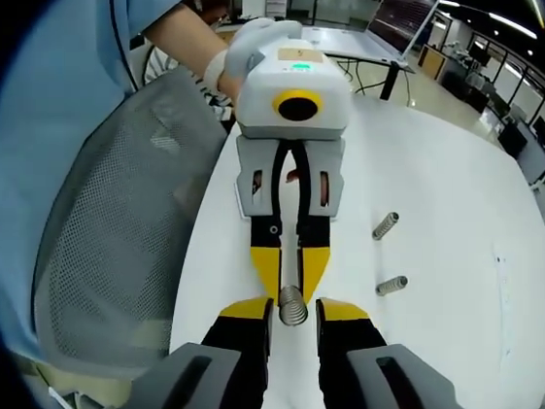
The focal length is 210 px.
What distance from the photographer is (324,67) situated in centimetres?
8.8

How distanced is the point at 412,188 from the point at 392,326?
9.50 inches

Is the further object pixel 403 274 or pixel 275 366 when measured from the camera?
pixel 403 274

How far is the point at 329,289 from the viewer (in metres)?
0.23

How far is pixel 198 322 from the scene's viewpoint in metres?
0.21

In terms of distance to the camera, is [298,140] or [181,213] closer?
[298,140]

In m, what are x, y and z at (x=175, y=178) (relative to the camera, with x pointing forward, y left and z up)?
(0.291, 0.150, 0.041)

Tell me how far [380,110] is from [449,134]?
25.1 centimetres

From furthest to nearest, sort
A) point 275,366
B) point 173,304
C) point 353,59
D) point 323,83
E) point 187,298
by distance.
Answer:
point 353,59, point 173,304, point 187,298, point 275,366, point 323,83

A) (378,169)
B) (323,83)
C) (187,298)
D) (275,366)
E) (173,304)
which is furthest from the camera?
(378,169)

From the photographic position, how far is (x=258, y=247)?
141mm

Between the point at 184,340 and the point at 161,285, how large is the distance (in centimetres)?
8.8

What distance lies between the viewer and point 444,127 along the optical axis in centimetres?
44.4

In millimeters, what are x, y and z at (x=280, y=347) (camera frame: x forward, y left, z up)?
(193, -5, -162)

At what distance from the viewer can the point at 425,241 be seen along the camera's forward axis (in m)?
0.26

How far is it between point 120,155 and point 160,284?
0.595 feet

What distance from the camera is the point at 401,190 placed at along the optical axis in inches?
12.11

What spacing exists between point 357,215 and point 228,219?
7.29 inches

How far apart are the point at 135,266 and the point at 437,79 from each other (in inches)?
203.23

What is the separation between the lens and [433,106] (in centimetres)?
205.8

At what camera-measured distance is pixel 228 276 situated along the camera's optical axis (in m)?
0.24

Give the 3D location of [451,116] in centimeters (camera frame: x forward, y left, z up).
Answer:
(197.7, -260.5, 136.3)

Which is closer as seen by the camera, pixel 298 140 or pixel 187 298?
pixel 298 140
